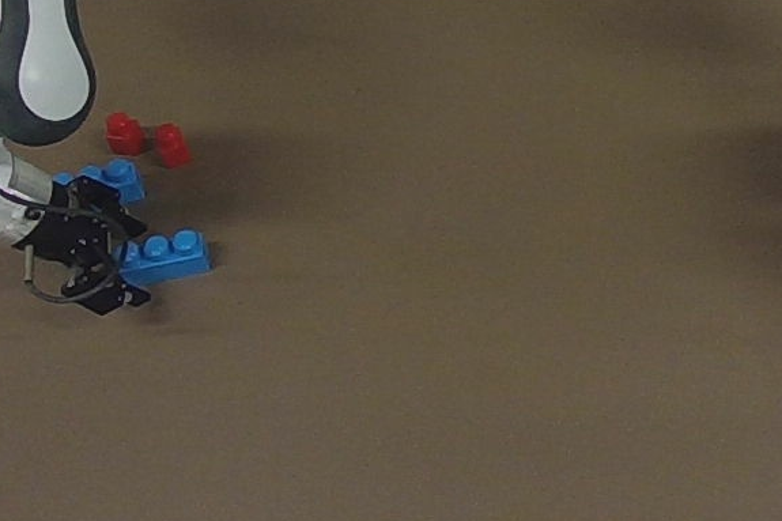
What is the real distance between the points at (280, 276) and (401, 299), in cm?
14.4
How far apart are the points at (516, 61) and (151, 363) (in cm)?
60.1
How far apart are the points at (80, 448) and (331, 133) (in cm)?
45.5
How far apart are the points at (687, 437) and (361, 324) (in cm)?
36.9
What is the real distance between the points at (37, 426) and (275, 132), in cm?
42.6
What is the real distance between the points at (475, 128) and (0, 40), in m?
0.573
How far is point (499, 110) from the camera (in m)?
1.112
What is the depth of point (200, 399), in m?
0.880
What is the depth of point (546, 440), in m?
0.864
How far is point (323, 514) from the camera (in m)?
0.819
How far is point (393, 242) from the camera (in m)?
0.993
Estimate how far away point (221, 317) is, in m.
0.934
